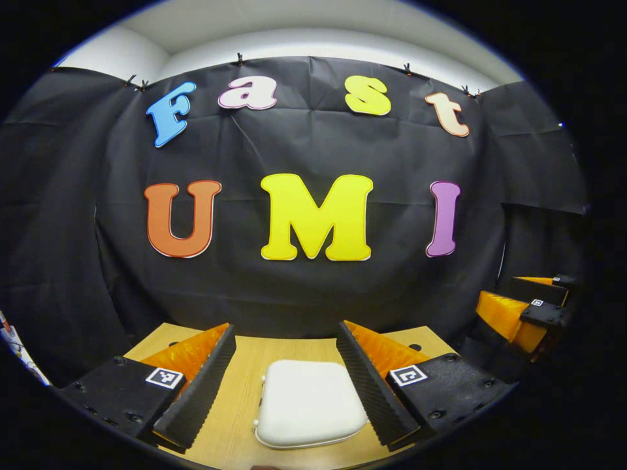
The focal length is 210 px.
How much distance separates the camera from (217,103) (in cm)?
57.6

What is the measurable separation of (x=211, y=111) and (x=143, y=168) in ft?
1.183

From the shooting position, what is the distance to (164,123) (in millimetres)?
544

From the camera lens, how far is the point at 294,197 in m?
0.611

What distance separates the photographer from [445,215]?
0.651 metres

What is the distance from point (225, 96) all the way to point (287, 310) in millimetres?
927

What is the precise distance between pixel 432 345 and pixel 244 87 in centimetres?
130.6

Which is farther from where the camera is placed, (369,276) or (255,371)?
(369,276)

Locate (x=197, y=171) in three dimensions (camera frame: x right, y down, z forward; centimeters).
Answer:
(-38.1, -24.6, 58.3)

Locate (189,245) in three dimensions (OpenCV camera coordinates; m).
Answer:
(-0.403, 0.040, 0.586)

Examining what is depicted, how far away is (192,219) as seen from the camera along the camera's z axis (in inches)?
23.10

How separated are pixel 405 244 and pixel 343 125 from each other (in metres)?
0.502

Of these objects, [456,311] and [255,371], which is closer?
[255,371]

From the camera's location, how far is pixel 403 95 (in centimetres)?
62.5

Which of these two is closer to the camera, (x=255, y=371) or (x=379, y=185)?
(x=255, y=371)

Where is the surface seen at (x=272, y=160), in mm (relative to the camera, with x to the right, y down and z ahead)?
(-124, -266, 604)

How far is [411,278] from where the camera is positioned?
653 millimetres

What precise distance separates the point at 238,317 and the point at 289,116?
805 mm

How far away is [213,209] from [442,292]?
2.931ft

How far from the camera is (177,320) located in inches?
23.59

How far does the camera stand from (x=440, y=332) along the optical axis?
26.36 inches
